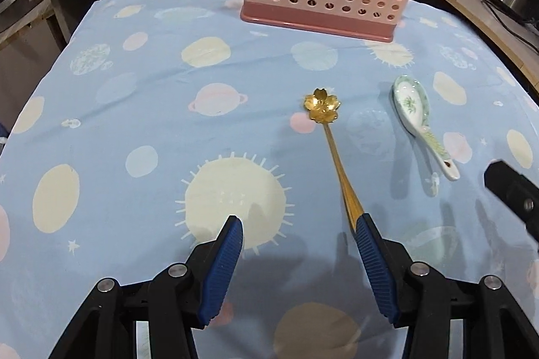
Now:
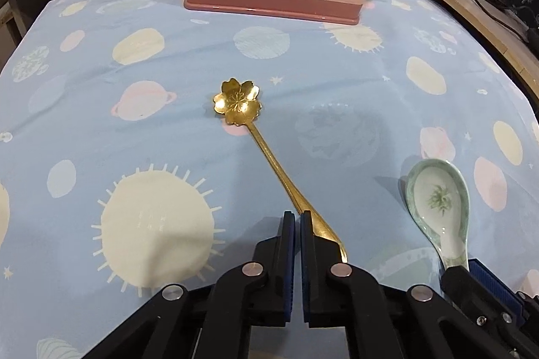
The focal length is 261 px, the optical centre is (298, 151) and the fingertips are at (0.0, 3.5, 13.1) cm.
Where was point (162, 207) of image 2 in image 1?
[242, 186]
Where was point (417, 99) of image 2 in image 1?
[441, 108]
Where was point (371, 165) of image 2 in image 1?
[404, 161]
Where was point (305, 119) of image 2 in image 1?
[354, 122]
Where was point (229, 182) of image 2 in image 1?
[297, 168]
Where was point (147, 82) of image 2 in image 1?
[220, 85]
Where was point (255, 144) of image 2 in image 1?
[325, 139]
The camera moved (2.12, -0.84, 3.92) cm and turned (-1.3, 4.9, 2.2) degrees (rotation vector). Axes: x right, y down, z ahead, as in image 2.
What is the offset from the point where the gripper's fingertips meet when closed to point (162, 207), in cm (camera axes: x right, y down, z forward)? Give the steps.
Same point in image 1: (242, 186)
Lens distortion: too large to triangulate
Estimated depth ≈ 11.6 cm
Right of the camera ≈ -6.8 cm
Down from the camera ≈ 2.8 cm
From the fingertips = (right, down, depth) − fingertips = (-6.8, 2.8, 11.6) − (0.0, 3.5, 13.1) = (-6.8, -0.7, -1.5) cm
Between the fingers? no
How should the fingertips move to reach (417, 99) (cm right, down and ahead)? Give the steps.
Same point in image 1: (441, 108)
Lens distortion: too large to triangulate
Estimated depth ≈ 20.4 cm
Right of the camera ≈ 10.2 cm
Down from the camera ≈ -4.5 cm
From the fingertips = (right, down, depth) − fingertips = (10.2, -4.5, 20.4) − (0.0, 3.5, 13.1) = (10.2, -8.0, 7.3) cm
Between the fingers? no
